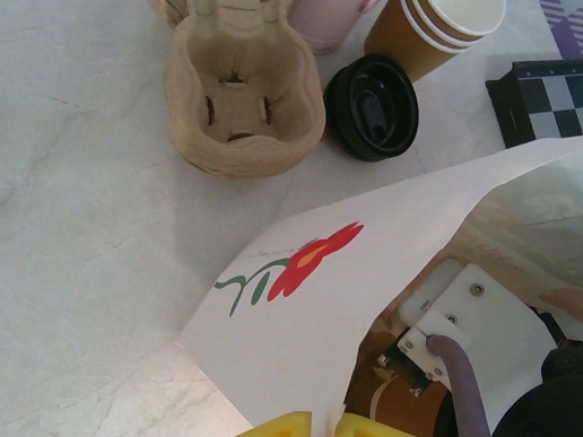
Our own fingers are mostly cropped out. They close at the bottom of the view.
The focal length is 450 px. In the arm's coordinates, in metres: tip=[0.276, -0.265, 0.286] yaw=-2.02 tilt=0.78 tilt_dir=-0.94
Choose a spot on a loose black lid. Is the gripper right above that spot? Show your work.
Loose black lid: at (372, 106)
Spot straight below the gripper: (252, 413)
Offset right in the image ≈ 0.160 m
Offset up in the image ≈ 0.247 m
Image right, in the arm's axes = (cos(yaw), sin(yaw)) = (cos(-2.02), sin(-2.02)) = (-0.434, -0.901)
Image up, in the arm's axes = (-sin(yaw), cos(yaw)) = (0.901, -0.434)
Move = offset right × image right + offset up × image up = 0.160 × (-0.434, -0.901) + 0.247 × (0.901, -0.434) = (0.153, -0.251) m
Goal = tip + move = (0.276, -0.265) + (0.153, -0.251) = (0.429, -0.516) m
Distance to move = √(0.153² + (-0.251)²) = 0.294 m
Lined up (within 0.02 m)? 0.294 ≥ 0.02, so no
